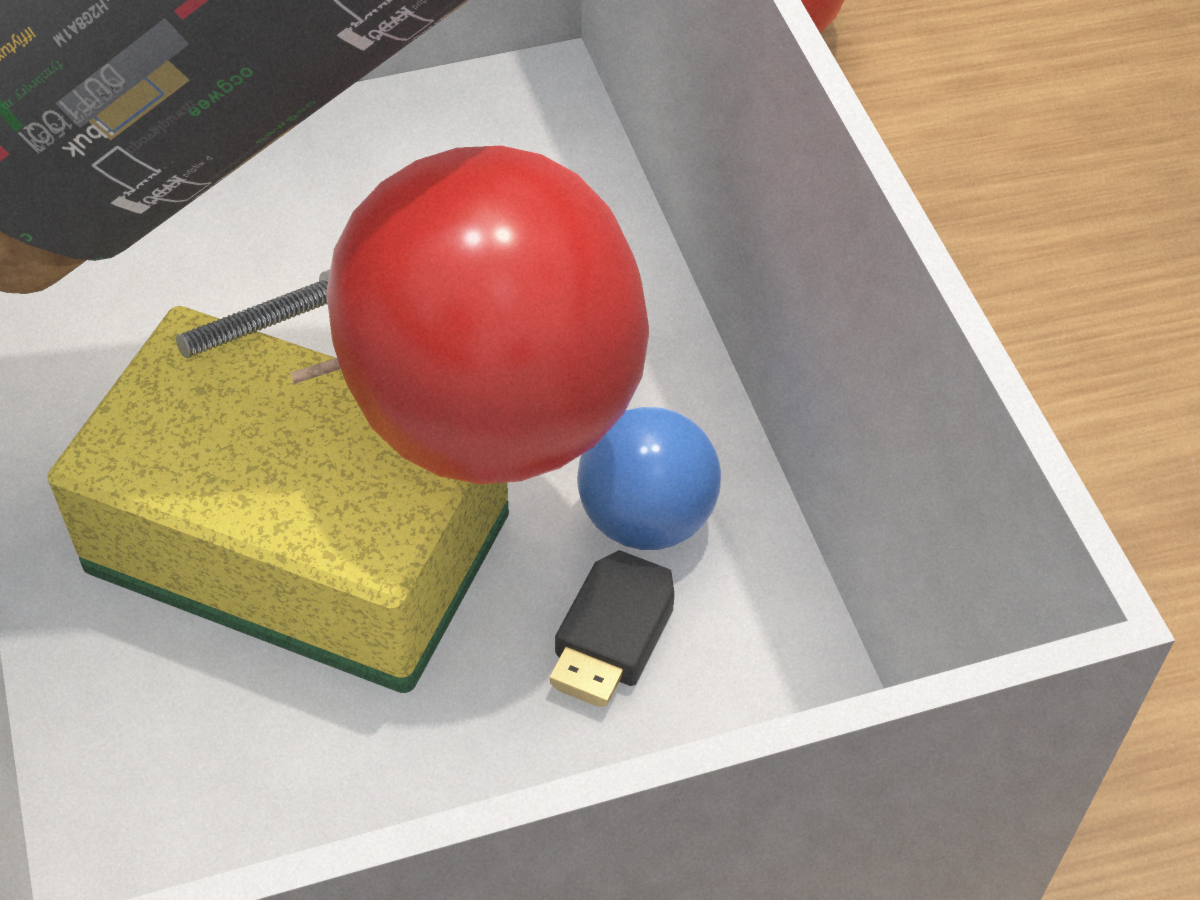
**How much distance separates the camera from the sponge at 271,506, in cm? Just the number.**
38.9

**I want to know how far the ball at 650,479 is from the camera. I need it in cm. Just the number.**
40.6

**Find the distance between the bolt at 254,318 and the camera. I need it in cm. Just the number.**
41.5

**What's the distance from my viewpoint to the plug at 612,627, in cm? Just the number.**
40.7

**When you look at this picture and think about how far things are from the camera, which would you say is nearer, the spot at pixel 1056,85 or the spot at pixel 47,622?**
spot at pixel 47,622

